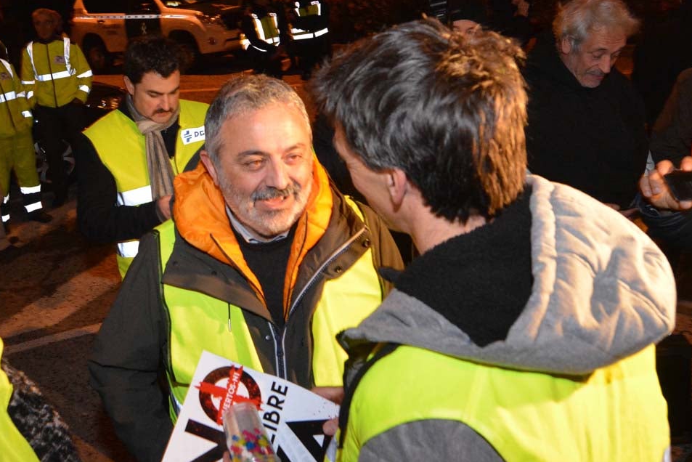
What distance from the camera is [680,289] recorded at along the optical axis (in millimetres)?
5534

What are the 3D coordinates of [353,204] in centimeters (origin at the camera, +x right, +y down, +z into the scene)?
(2, -9, 271)

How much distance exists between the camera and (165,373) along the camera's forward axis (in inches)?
109

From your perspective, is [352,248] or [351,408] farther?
[352,248]

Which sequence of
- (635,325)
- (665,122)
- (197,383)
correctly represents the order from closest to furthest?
1. (635,325)
2. (197,383)
3. (665,122)

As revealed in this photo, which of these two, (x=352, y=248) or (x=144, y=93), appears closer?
(x=352, y=248)

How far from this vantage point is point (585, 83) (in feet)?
12.9

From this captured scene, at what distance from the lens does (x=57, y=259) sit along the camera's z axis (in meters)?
7.42

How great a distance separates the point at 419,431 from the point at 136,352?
139 centimetres

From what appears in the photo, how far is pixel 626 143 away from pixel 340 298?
7.03ft

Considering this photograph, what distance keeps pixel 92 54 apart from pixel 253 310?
64.5 feet

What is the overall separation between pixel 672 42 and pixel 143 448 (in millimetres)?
5000

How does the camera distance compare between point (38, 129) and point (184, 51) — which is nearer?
point (184, 51)

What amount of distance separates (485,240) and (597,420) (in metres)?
0.37

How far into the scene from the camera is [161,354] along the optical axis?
8.39ft

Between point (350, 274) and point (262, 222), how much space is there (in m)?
0.32

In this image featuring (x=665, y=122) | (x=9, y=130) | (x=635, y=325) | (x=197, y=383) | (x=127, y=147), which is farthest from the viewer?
(x=9, y=130)

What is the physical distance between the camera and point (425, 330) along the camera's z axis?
1.32 meters

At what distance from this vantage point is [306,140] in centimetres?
261

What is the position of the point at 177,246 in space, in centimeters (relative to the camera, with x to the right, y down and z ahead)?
(-50, 5, 239)

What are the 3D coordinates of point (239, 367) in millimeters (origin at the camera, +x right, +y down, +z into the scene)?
(-284, 367, 2163)

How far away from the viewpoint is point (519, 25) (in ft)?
27.2

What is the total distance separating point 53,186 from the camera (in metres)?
8.92
